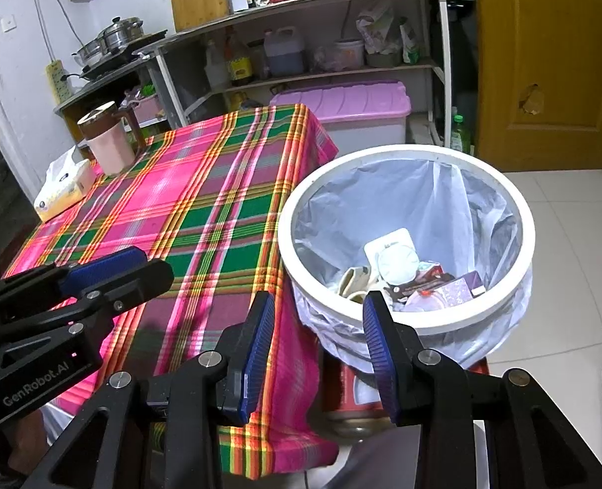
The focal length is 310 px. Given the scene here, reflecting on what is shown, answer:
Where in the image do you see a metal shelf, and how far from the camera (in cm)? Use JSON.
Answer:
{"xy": [318, 35], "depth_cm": 111.7}

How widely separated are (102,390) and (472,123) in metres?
1.258

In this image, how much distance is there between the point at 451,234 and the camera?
351mm

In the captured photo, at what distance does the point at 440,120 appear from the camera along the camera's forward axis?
3.823 feet

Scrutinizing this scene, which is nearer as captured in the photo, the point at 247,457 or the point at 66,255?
the point at 247,457

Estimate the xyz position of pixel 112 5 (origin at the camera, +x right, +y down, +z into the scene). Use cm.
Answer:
(-109.1, -130.0, 106.1)

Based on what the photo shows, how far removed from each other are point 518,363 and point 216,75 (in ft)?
4.973

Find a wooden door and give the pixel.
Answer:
(552, 30)

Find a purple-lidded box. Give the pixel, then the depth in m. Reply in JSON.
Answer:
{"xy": [343, 104], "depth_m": 0.967}

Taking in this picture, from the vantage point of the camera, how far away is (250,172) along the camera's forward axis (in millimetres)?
394

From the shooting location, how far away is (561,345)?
1.753 feet

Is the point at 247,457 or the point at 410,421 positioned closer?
the point at 410,421

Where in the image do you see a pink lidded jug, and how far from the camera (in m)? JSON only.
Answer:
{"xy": [107, 139], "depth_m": 0.469}

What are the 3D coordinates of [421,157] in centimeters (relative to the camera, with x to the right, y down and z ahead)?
(14.5, -10.4, 33.7)

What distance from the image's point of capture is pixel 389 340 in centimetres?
8.9

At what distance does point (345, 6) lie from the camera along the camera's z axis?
1009 millimetres

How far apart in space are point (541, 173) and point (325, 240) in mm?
1179

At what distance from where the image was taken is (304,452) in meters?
0.194

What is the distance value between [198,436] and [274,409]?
15.9 centimetres

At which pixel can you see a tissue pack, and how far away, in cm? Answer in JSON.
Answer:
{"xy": [62, 189], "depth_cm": 45.3}

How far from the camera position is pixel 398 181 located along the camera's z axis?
358 mm
